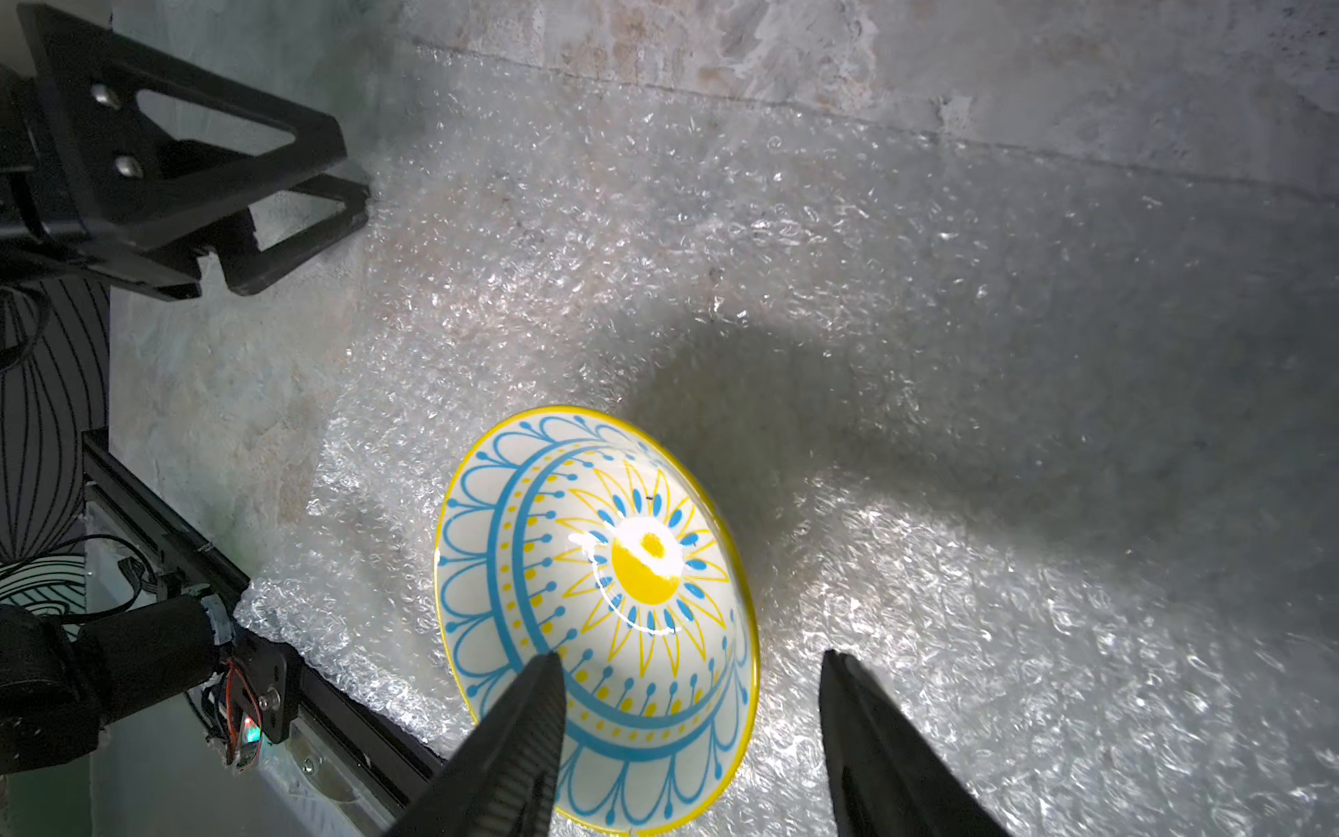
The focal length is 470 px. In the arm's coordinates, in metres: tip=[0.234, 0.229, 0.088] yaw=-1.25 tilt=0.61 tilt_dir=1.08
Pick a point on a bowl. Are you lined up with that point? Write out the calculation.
Bowl: at (588, 559)
Where the gripper would land, going straight down: (778, 557)
Error right in the image ~ -0.064 m
Error up in the image ~ -0.002 m
Image right, in the arm's axes = (cos(yaw), sin(yaw)) = (cos(-1.25), sin(-1.25)) = (0.315, -0.949)
Image up, in the arm's axes = (-sin(yaw), cos(yaw)) = (0.949, 0.315)
Move = error right * image right + error up * image up = -0.064 * (0.315, -0.949) + (-0.002) * (0.949, 0.315) = (-0.022, 0.060) m
New position = tip + move = (0.234, 0.229) + (-0.022, 0.060) = (0.212, 0.289) m
Length of the move = sqrt((-0.022)**2 + 0.060**2) = 0.064 m
Lined up (within 0.02 m)? 0.064 >= 0.02, so no
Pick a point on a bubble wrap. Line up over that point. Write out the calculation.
Bubble wrap: at (978, 367)
Where the gripper would land, going straight down: (778, 557)
Error right in the image ~ 0.060 m
Error up in the image ~ 0.063 m
Image right, in the arm's axes = (cos(yaw), sin(yaw)) = (cos(-1.25), sin(-1.25)) = (0.315, -0.949)
Image up, in the arm's axes = (-sin(yaw), cos(yaw)) = (0.949, 0.315)
Move = error right * image right + error up * image up = 0.060 * (0.315, -0.949) + 0.063 * (0.949, 0.315) = (0.079, -0.037) m
New position = tip + move = (0.234, 0.229) + (0.079, -0.037) = (0.313, 0.192) m
Length of the move = sqrt(0.079**2 + (-0.037)**2) = 0.087 m
Already lined up (within 0.02 m)? 0.087 >= 0.02, so no
